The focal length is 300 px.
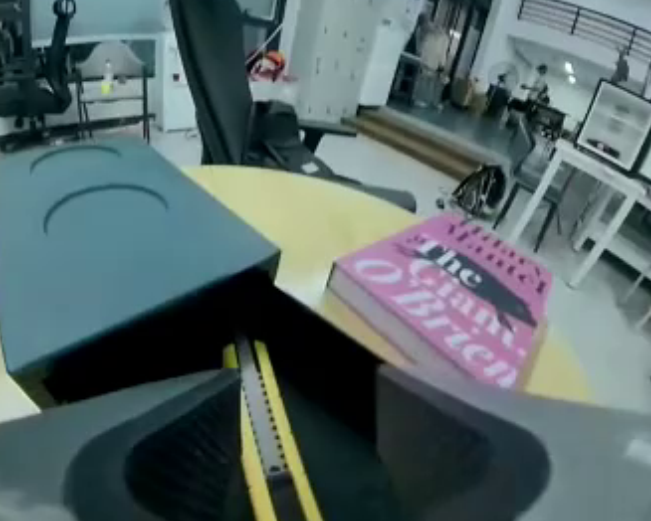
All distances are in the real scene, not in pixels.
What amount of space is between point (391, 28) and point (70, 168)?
401.1 centimetres

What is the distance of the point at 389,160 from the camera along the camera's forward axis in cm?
274.8

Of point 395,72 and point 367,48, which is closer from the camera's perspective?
point 367,48

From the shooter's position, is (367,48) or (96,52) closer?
(96,52)

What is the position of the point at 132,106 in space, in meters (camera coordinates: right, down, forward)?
(-1.656, -1.294, 2.054)

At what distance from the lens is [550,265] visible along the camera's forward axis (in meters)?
1.903

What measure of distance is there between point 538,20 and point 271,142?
20.343ft

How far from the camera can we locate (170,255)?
0.498 feet

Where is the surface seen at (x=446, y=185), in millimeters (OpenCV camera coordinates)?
(1100, -649, 2563)

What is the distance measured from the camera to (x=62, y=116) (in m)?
1.680

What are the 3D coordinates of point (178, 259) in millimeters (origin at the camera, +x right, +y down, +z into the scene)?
(-79, 1, 152)

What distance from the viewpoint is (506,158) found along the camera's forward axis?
112.52 inches

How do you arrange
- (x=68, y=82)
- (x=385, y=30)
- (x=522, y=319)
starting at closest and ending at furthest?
(x=522, y=319) < (x=68, y=82) < (x=385, y=30)

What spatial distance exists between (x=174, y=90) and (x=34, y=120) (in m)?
1.088

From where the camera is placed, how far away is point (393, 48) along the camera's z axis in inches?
125.26

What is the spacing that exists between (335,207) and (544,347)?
286mm

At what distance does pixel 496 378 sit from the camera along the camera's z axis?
0.190m

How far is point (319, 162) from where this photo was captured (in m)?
0.918

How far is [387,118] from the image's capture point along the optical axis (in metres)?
3.252

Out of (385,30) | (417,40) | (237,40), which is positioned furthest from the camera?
(417,40)

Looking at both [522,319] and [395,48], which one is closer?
[522,319]

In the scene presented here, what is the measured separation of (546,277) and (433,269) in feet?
0.546

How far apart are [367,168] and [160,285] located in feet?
8.243
